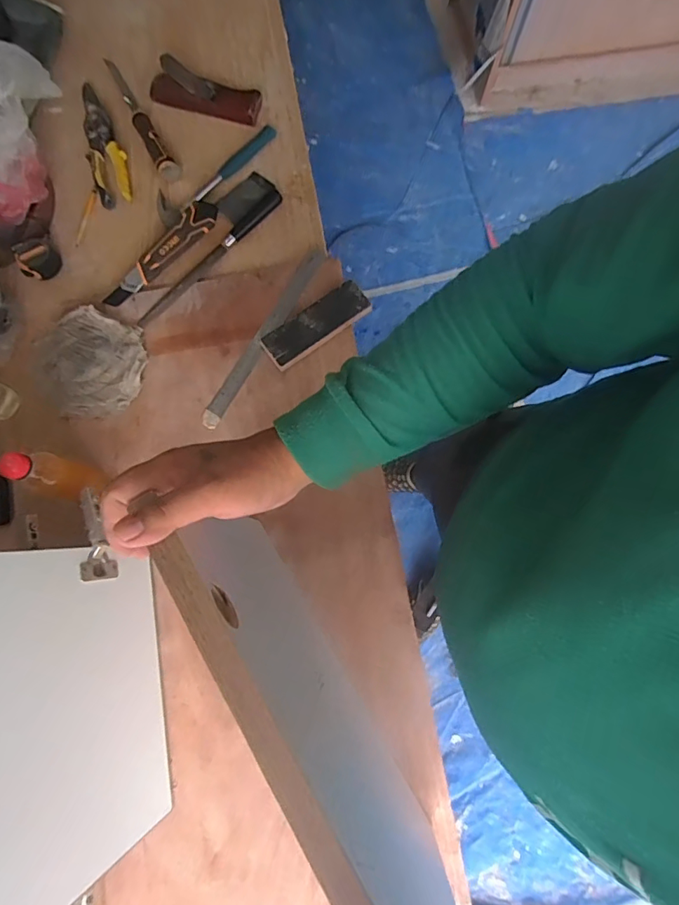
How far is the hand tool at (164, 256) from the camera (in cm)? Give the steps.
Edges: (110, 307), (213, 203)
True span across the line of sight ~ 23.6 cm
Apparent span = sqrt((213 - 110)**2 + (307 - 203)**2) = 146 px
Focal length ~ 480 px
Depth = focal length * true span / apparent span = 480 * 23.6 / 146 = 77.6 cm
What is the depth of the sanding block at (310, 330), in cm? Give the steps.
Edges: (269, 356), (364, 292)
True span across the line of sight ~ 17.6 cm
Apparent span = sqrt((364 - 269)**2 + (356 - 292)**2) = 115 px
Depth = focal length * true span / apparent span = 480 * 17.6 / 115 = 73.5 cm
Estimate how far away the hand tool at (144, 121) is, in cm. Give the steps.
Edges: (103, 61), (176, 180)
True span across the line of sight ~ 24.0 cm
Apparent span = sqrt((176 - 103)**2 + (180 - 61)**2) = 140 px
Depth = focal length * true span / apparent span = 480 * 24.0 / 140 = 82.3 cm
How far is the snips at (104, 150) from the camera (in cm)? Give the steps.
Edges: (85, 82), (112, 207)
True span across the line of sight ~ 21.9 cm
Apparent span = sqrt((112 - 85)**2 + (207 - 82)**2) = 128 px
Depth = focal length * true span / apparent span = 480 * 21.9 / 128 = 82.1 cm
